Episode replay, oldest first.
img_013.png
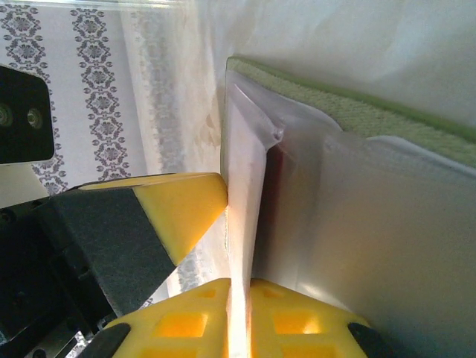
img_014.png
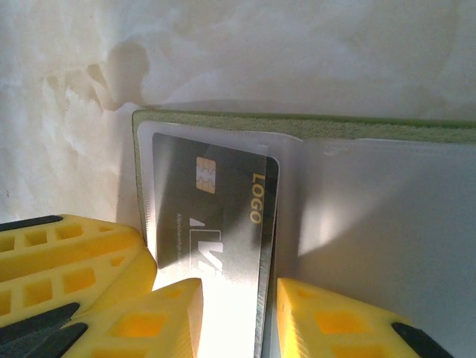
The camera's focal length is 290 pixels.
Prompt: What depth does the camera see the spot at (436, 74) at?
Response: Roughly 67mm.

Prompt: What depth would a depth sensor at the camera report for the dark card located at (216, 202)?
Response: Roughly 95mm.

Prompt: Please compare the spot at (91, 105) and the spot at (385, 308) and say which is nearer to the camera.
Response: The spot at (385, 308).

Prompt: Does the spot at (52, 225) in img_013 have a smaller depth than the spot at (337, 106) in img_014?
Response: No.

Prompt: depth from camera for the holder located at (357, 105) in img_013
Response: Roughly 66mm.

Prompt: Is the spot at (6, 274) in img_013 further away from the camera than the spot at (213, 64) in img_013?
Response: No.

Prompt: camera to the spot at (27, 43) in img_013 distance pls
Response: Roughly 626mm.

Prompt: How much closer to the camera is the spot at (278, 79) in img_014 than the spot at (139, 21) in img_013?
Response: 296mm.

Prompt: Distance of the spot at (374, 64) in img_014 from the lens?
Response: Roughly 73mm.

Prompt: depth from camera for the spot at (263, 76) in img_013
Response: Roughly 101mm.

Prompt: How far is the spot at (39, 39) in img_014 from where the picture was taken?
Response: Roughly 147mm.

